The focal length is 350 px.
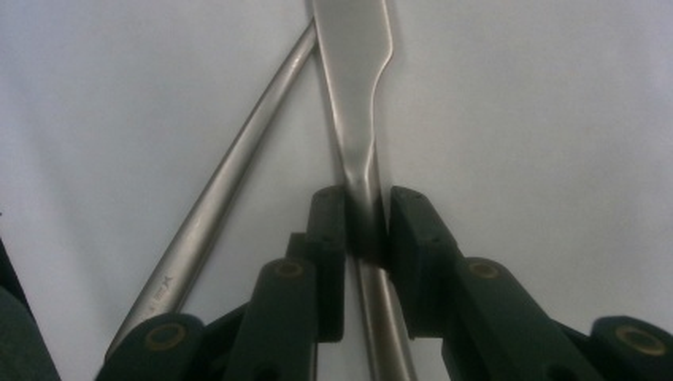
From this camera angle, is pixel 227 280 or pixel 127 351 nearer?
pixel 127 351

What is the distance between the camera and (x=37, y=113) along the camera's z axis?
0.344ft

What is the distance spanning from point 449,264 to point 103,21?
0.119 meters

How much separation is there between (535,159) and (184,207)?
113mm

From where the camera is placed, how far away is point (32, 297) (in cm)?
10.9

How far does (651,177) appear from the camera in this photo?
113 mm

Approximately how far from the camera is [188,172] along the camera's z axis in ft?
0.353

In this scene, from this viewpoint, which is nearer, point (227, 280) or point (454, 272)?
point (454, 272)

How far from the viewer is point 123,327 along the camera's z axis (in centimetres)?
11.0

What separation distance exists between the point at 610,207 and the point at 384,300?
85 millimetres

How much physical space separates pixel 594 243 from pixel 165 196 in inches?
5.54

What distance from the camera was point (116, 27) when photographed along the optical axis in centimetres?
10.3

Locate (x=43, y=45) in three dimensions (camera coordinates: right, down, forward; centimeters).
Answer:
(-8.8, -4.4, 10.3)

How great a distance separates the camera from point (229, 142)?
0.352 feet

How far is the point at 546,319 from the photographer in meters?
0.054

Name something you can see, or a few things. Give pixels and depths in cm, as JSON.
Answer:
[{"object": "fork handle", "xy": [238, 167], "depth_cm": 10.6}, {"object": "knife", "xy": [353, 70], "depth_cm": 10.2}]

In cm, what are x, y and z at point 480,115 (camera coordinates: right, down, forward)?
(4.6, -2.4, 10.9)
